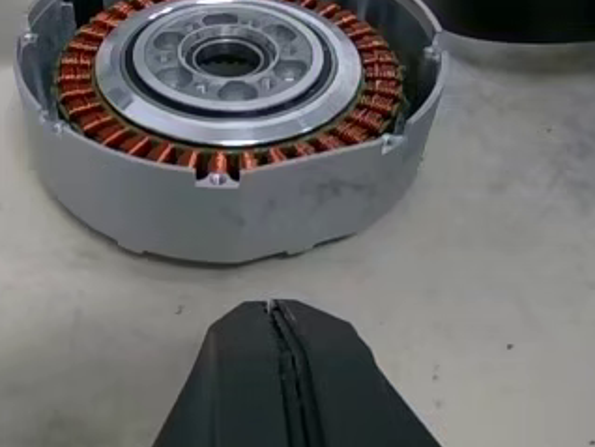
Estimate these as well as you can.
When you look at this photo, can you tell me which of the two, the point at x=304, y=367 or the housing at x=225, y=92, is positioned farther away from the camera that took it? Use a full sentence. From the camera's viewpoint, the farther of the point at x=304, y=367 and the housing at x=225, y=92 is the housing at x=225, y=92.
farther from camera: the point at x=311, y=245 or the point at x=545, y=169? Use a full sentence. Comparing how far the point at x=311, y=245 and the point at x=545, y=169 are from the camera, the farther is the point at x=545, y=169.
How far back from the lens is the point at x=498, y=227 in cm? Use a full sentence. The photo places the point at x=498, y=227 at a depth of 16.9 cm.
